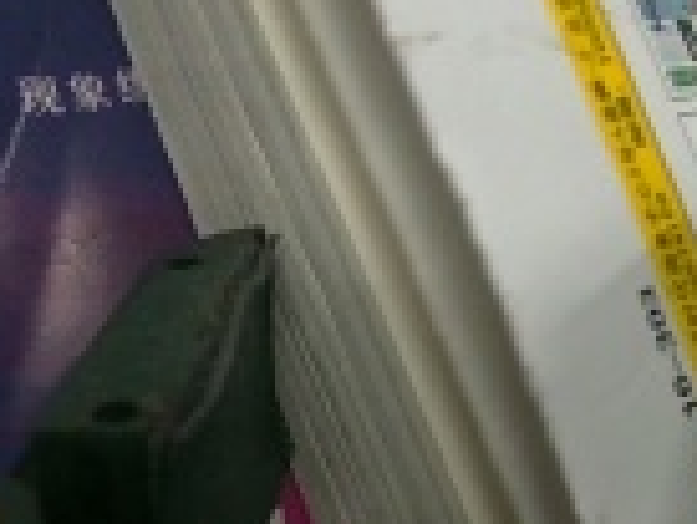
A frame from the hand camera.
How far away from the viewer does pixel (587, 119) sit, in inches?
Looks like 4.2 in.

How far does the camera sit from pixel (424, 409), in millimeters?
The depth is 94 mm.

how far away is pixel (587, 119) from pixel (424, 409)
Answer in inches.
Around 1.3 in, point to point.

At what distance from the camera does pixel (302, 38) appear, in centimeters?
Looks like 9.8 cm.

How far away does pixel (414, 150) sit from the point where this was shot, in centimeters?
That's 9.5 cm.

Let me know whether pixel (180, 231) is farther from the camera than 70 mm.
yep

